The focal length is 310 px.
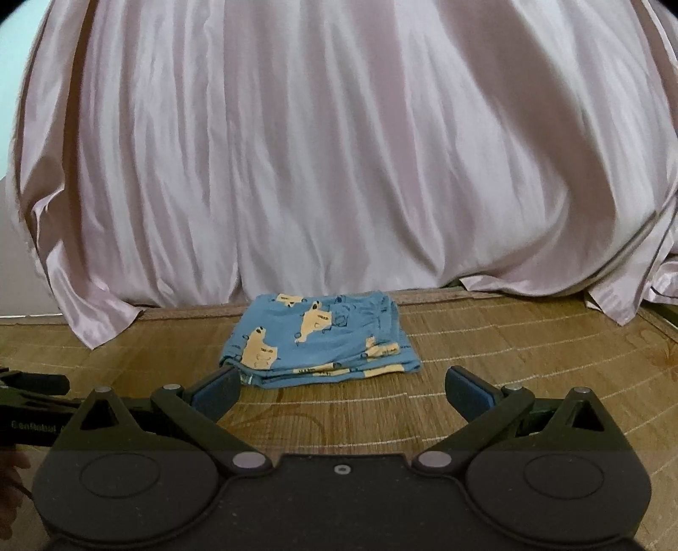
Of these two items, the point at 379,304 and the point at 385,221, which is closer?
the point at 379,304

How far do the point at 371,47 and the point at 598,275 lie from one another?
53.1 centimetres

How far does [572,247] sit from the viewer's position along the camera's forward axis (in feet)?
1.34

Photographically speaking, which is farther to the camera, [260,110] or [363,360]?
[260,110]

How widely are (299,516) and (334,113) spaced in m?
0.51

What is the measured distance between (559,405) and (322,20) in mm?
569

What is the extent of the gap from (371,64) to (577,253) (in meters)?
0.45

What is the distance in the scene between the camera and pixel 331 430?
0.879 feet

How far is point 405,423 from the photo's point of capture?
0.882 feet

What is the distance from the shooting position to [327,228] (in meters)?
0.52

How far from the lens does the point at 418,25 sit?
0.39 m

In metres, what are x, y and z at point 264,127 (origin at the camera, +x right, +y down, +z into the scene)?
(-0.125, -0.261, 0.444)

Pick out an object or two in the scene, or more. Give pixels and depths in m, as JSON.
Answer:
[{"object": "folded pants", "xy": [322, 339], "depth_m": 0.377}]

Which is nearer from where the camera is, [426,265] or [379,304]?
[379,304]

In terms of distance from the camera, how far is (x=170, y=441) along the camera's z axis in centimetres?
5.6

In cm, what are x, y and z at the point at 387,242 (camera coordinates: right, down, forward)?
(7.7, -8.6, 53.7)

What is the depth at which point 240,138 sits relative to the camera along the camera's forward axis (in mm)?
452

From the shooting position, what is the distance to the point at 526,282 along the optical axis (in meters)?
0.48
